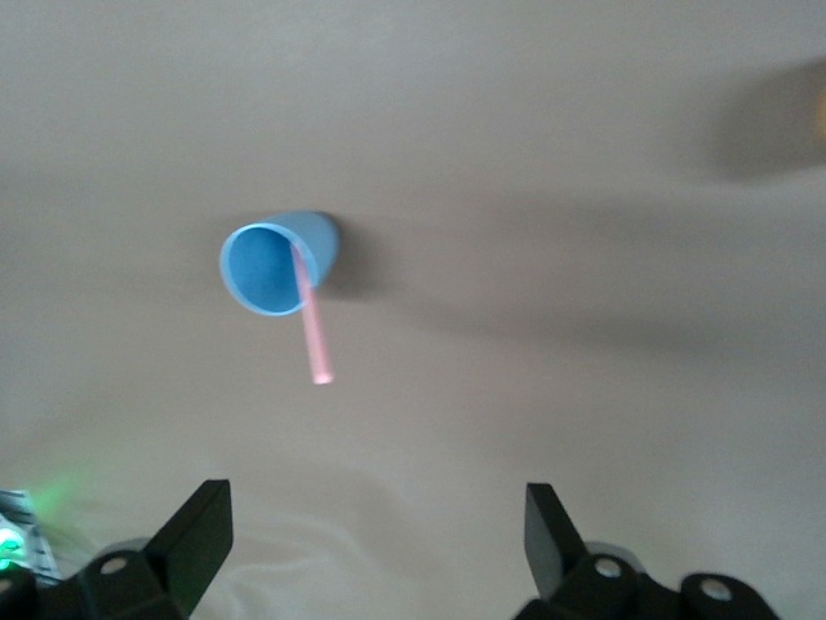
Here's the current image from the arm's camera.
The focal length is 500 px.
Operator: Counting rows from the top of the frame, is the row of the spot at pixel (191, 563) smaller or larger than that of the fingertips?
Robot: Larger.
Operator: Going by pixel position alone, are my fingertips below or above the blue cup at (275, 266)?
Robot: Below.
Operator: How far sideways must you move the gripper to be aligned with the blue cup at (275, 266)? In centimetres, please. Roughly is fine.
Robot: 12 centimetres left.
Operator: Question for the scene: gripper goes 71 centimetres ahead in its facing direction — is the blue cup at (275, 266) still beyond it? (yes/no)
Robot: No.
